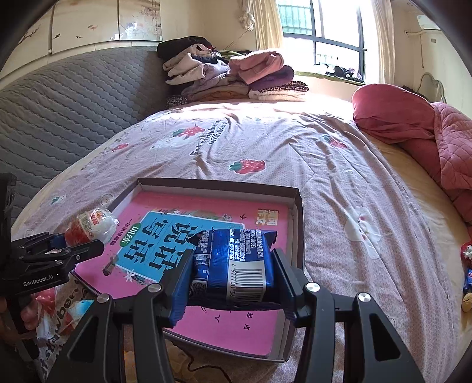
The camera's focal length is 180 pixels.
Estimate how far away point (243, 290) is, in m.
0.091
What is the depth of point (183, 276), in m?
0.087
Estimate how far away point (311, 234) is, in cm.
22.6
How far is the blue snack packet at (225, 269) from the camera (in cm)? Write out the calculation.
True size ≈ 4.6 cm
Endpoints: (193, 269), (273, 269)
Size in the image = 273 - 193 = 80 px
Depth = focal length × true size / size in the image = 180 × 4.6 / 80 = 10.3 cm
